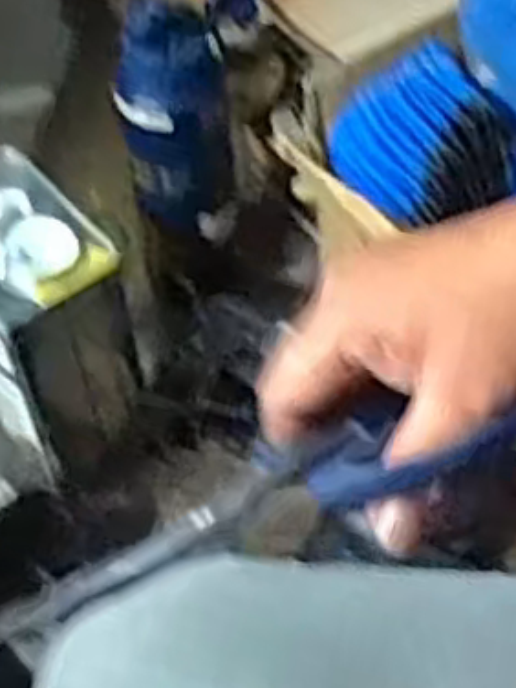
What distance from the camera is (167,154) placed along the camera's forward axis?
97.6 cm

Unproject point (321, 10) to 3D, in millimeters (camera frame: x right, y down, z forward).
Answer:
(58, -301, 1102)

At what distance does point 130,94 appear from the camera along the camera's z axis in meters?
0.954

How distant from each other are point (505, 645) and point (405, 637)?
0.038 m

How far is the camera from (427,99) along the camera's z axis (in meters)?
0.882

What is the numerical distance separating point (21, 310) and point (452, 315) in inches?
20.64

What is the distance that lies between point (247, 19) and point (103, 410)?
1.276ft

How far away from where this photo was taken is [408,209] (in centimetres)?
86.6

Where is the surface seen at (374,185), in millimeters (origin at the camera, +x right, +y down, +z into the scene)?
(85, -114, 871)

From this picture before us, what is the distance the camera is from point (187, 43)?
0.939m

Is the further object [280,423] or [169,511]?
[169,511]

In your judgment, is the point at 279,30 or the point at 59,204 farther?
the point at 279,30

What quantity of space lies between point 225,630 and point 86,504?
0.582m

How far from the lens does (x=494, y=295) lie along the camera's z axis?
363 millimetres

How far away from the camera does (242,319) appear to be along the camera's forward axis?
88.1cm

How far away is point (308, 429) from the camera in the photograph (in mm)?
391

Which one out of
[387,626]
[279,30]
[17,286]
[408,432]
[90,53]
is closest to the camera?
[408,432]

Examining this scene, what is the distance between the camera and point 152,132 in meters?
0.962

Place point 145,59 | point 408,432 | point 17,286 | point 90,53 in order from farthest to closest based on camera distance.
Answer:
point 90,53, point 145,59, point 17,286, point 408,432

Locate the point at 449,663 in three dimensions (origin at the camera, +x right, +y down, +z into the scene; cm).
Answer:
(7.2, 12.0, 43.2)

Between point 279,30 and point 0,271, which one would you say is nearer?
point 0,271

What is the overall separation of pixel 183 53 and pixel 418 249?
605 millimetres

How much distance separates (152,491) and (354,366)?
2.132 feet
